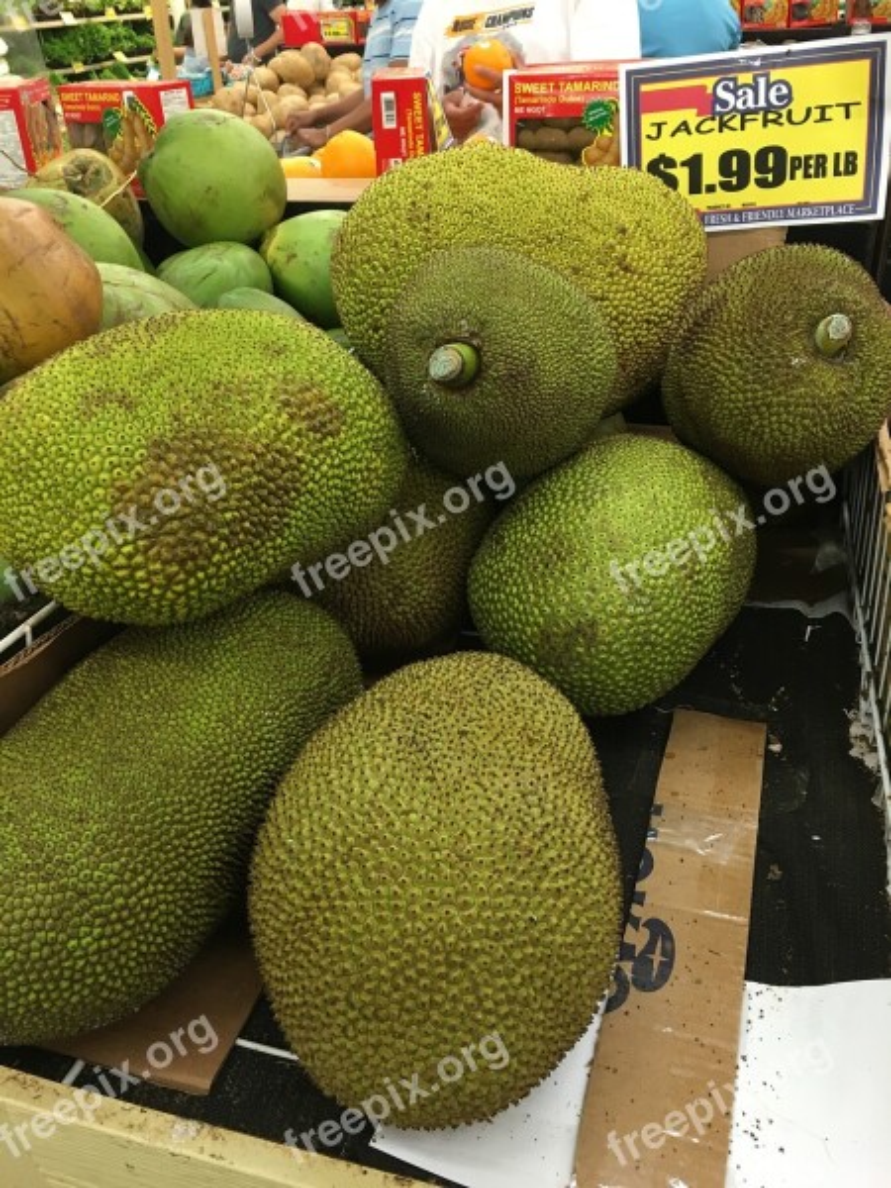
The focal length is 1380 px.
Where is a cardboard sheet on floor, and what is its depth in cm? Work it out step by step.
Location: (648, 996)
Edge pixels: (557, 1187), (763, 727)
Span in pixels = √((763 − 557)² + (1187 − 727)²) = 504 px
Actual span ≈ 44.8 cm
Distance from the camera = focal length × actual span / span in pixels = 1380 × 44.8 / 504 = 122.7 cm
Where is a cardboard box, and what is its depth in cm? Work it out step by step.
Location: (121, 117)
Edge pixels: (66, 123), (193, 105)
Span in pixels = √((193 − 66)² + (123 − 105)²) = 128 px
Actual span ≈ 19.6 cm
Distance from the camera = focal length × actual span / span in pixels = 1380 × 19.6 / 128 = 211.3 cm
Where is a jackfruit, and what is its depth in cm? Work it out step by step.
Location: (440, 890)
Edge pixels: (400, 1123), (476, 656)
Span in pixels = √((476 − 400)² + (1123 − 656)²) = 473 px
Actual span ≈ 38.0 cm
Distance from the camera = focal length × actual span / span in pixels = 1380 × 38.0 / 473 = 110.9 cm
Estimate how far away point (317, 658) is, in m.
1.306
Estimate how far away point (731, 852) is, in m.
1.340
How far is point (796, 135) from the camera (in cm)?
157.3
